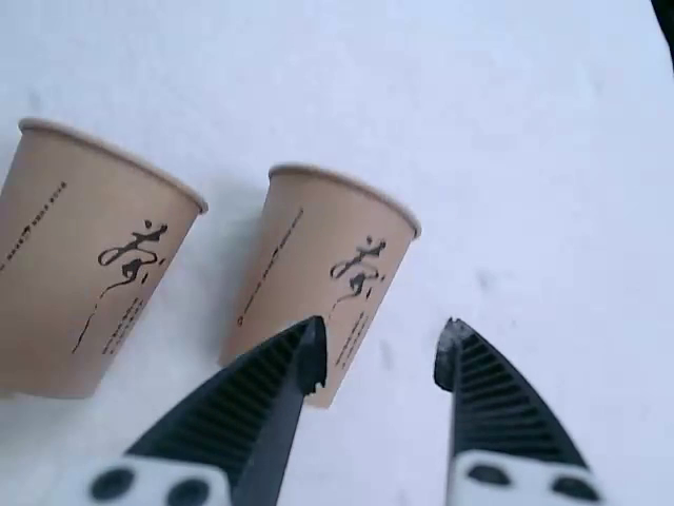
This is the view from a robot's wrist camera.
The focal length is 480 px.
Query: Can you see whether the paper cup @ [326, 264] or the table @ [528, 105] is farther from the camera?
Result: table
Query: Is it more than 0.7 meters from the camera to the point at [654, 377]?
Result: no
Query: ok so the point at [161, 394] and the point at [242, 334], which one is further away from the camera in this shot
Result: point at [161, 394]
Query: Hey, which is nearer the camera, the point at [438, 189] or the point at [603, 159]?
Result: point at [438, 189]
Query: Depth estimate for the point at [108, 60], please. Measure in metres.
Result: 0.234
Query: How far does the point at [568, 475] lie from the point of view of this shot? Measure in metres.
Result: 0.076
